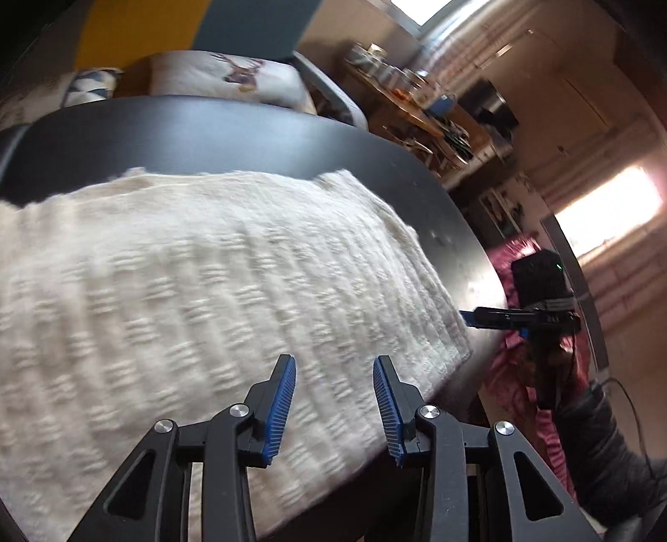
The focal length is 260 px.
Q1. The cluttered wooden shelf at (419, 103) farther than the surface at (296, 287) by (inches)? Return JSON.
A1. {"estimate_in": 43.1}

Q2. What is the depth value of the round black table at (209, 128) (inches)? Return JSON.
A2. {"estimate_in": 10.3}

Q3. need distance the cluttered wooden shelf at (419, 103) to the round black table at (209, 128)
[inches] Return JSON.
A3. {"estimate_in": 58.1}

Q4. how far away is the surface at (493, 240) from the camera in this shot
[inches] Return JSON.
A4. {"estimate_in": 91.0}

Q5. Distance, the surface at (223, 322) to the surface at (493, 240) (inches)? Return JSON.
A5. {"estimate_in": 110.1}

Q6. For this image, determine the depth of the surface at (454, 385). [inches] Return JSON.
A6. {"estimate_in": 10.7}

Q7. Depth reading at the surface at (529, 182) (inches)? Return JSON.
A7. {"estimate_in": 80.2}

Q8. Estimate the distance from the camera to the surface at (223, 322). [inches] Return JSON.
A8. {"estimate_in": 5.2}

